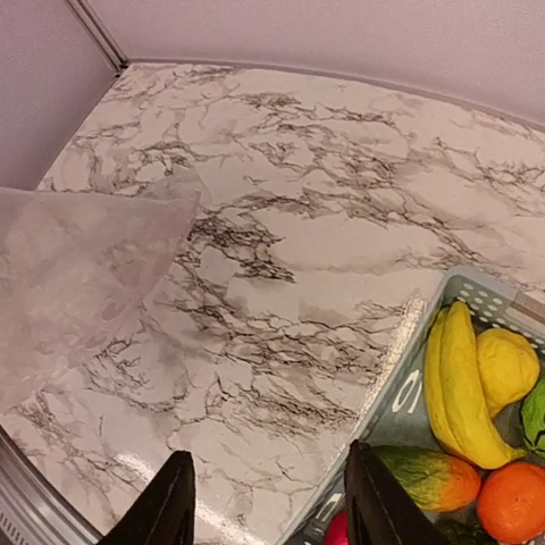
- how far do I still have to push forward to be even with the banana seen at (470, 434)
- 5 in
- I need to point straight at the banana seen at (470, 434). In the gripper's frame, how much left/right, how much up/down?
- 7 in to the right, 6 in down
